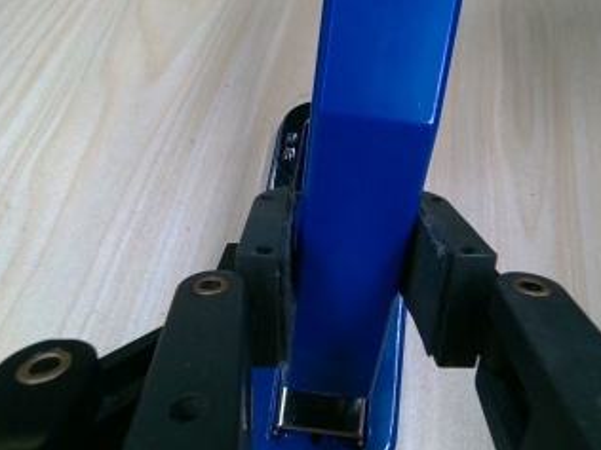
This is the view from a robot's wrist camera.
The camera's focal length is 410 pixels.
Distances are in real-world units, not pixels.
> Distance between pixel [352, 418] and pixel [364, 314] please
30 millimeters
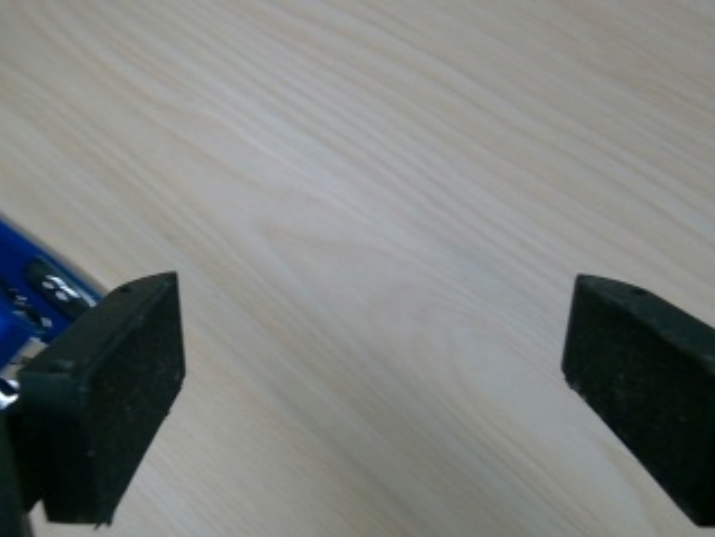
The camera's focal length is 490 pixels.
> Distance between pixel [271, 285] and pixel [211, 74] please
118 millimeters
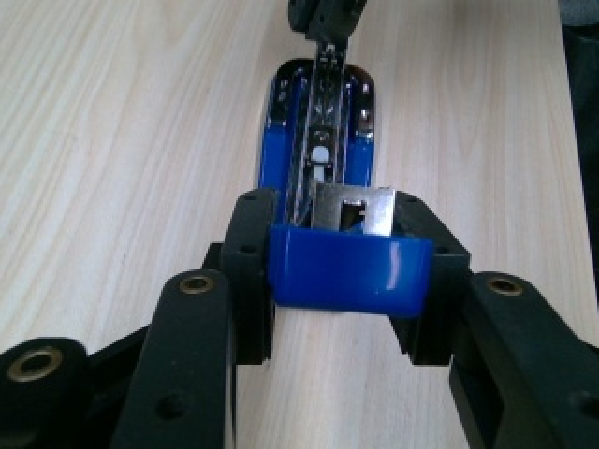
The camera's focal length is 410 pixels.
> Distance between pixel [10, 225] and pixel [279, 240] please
175 millimeters
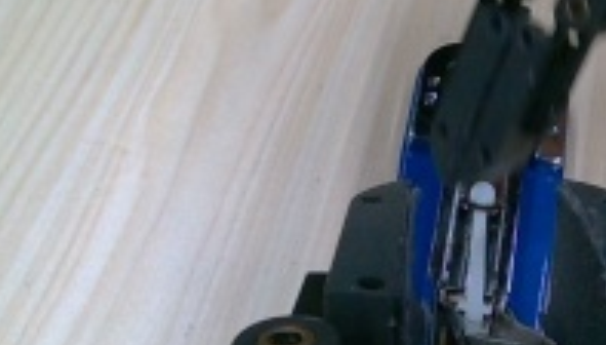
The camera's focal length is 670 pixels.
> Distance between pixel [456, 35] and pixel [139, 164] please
132 millimeters
